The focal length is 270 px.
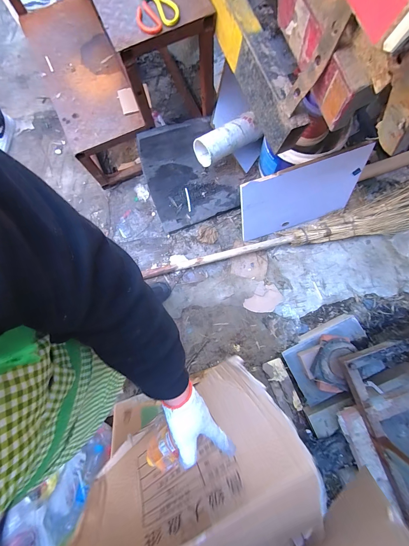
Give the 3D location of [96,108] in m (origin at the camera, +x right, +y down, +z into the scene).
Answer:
(-0.443, -0.672, 1.093)

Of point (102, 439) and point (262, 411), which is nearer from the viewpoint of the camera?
point (262, 411)

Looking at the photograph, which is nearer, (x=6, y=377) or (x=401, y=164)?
(x=6, y=377)

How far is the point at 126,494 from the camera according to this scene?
1.898 feet

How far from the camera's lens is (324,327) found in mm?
1212

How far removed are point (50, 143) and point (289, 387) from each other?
1.762m

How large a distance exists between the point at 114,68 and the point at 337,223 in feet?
3.866

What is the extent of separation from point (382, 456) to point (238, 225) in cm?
105.5

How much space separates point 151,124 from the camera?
1.122m

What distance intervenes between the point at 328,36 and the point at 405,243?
0.915 meters

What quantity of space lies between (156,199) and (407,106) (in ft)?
3.622

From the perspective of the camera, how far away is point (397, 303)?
1.218m

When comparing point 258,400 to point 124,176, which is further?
point 124,176

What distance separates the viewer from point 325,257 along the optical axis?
1.294 meters

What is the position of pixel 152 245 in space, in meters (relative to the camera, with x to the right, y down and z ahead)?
(-0.262, -0.138, 1.340)

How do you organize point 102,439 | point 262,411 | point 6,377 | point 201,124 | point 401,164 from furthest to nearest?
1. point 401,164
2. point 201,124
3. point 102,439
4. point 262,411
5. point 6,377

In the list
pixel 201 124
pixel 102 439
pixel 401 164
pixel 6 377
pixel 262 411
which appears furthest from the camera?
pixel 401 164

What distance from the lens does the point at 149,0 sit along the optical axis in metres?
0.775

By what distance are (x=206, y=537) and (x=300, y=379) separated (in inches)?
31.51

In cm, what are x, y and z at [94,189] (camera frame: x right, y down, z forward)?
(-58.1, -44.0, 140.8)

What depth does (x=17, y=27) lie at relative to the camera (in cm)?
158.9

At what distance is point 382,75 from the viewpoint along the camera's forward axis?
1.534 ft

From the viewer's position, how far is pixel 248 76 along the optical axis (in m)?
0.746
